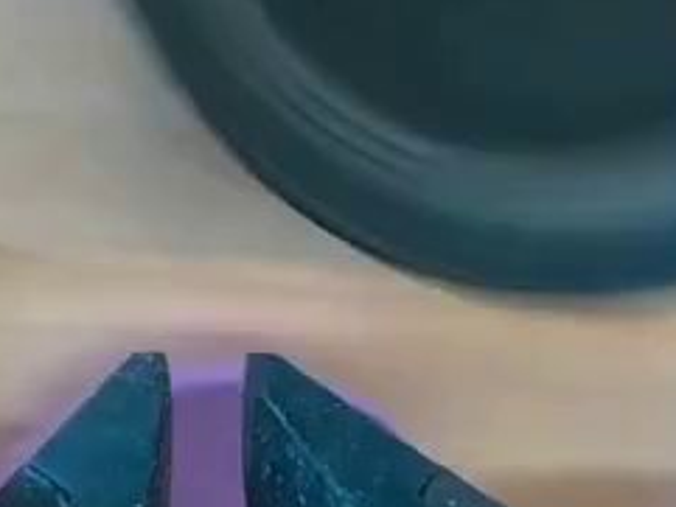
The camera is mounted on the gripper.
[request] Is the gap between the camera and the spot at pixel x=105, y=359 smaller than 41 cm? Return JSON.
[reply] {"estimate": true}
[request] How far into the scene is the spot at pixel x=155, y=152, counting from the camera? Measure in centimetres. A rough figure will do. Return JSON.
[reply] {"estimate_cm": 16}
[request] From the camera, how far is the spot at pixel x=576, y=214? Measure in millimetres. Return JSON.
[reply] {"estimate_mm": 157}
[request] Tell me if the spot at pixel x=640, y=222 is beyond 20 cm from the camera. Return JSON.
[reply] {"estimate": false}
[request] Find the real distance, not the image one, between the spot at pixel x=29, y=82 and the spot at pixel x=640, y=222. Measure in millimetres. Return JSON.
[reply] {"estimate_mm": 103}
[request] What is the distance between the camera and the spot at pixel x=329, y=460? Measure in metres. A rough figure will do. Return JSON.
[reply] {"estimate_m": 0.08}
